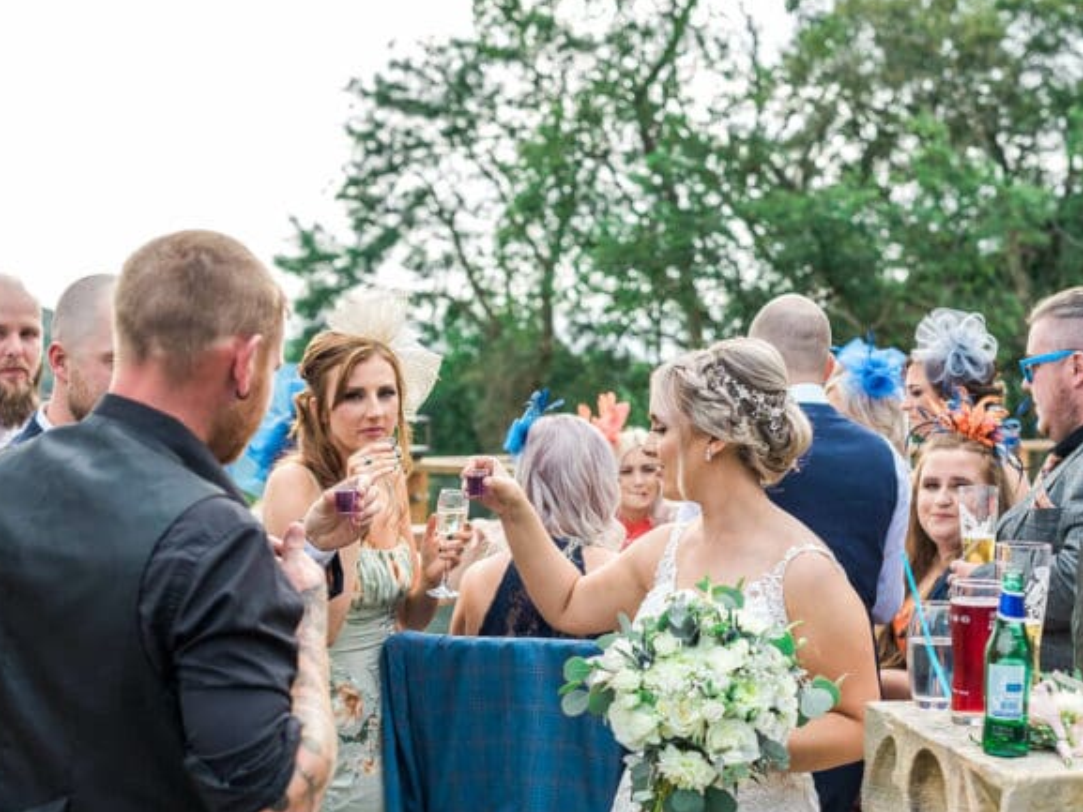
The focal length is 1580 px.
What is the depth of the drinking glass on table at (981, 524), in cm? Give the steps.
Edge pixels: (978, 484), (978, 564)
Real size ≈ 17.9 cm
Apparent size = 564 - 484 = 80 px
Distance = focal length · real size / apparent size = 1580 · 17.9 / 80 = 353.5 cm
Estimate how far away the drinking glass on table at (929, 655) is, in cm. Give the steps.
Edge pixels: (927, 601), (932, 708)
Real size ≈ 21.7 cm
Apparent size = √((932 - 927)² + (708 - 601)²) = 107 px
Distance = focal length · real size / apparent size = 1580 · 21.7 / 107 = 320.4 cm
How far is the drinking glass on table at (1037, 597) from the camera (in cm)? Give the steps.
Edge pixels: (1036, 541), (1036, 667)
Real size ≈ 24.9 cm
Apparent size = 667 - 541 = 126 px
Distance = focal length · real size / apparent size = 1580 · 24.9 / 126 = 312.2 cm
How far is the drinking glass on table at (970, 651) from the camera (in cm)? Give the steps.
Edge pixels: (974, 568), (974, 719)
Real size ≈ 29.1 cm
Apparent size = 719 - 568 = 151 px
Distance = focal length · real size / apparent size = 1580 · 29.1 / 151 = 304.5 cm
